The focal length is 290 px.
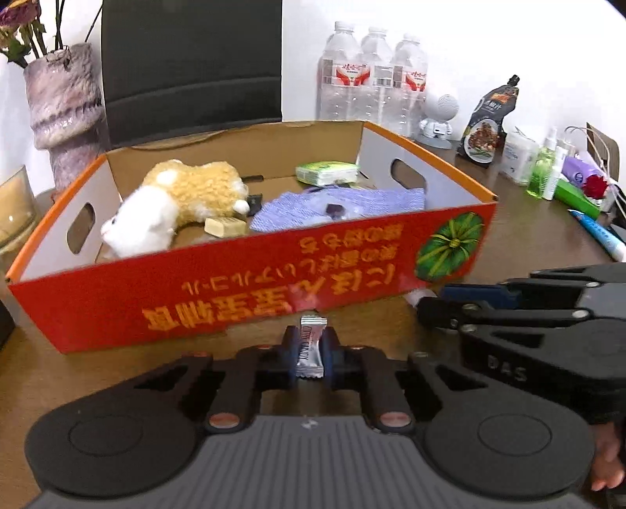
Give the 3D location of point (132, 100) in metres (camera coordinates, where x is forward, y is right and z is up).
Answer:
(0.299, -0.245, 0.223)

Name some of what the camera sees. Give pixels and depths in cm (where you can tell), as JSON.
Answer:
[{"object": "small tan bar", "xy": [225, 226], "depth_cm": 23.1}, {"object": "plush toy", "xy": [176, 204], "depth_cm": 23.3}, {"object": "purple cloth", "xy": [385, 201], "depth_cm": 26.3}, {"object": "green tissue pack", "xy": [327, 172], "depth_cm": 29.3}, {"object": "red cardboard box", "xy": [250, 298], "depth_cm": 16.1}, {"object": "silver candy wrapper", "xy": [310, 345]}]

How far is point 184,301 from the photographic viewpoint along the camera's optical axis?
0.484 ft

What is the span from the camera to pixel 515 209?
1.094 ft

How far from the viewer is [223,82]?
1.073 ft

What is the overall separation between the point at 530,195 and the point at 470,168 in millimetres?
122

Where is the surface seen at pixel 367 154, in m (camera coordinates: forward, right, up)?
(0.351, 0.071, 0.138)

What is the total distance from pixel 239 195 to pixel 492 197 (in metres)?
0.209

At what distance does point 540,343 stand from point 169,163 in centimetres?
30.3

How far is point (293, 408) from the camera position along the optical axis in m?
0.140

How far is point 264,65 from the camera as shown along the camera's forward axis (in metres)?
0.327

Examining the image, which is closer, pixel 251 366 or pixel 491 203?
pixel 251 366

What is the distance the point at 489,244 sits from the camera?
262mm

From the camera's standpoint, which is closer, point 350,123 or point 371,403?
point 371,403

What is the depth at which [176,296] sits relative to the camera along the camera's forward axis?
0.469 ft

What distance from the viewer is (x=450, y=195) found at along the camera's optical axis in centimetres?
22.3

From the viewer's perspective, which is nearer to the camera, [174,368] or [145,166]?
[174,368]

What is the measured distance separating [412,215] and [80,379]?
0.233m
